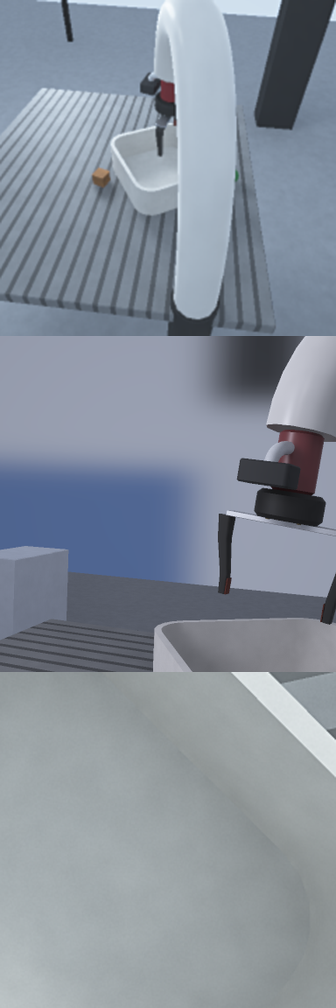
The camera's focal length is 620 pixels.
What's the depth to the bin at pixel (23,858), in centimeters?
23.6 cm, roughly.

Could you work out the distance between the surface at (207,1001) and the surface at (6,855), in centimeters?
About 9.9 cm.

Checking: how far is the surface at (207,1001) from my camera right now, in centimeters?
Maybe 25.4 cm.

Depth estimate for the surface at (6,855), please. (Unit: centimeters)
It's 23.4 cm away.

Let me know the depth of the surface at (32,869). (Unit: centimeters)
Approximately 23.6 cm.

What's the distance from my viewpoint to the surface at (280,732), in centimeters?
That's 18.6 cm.

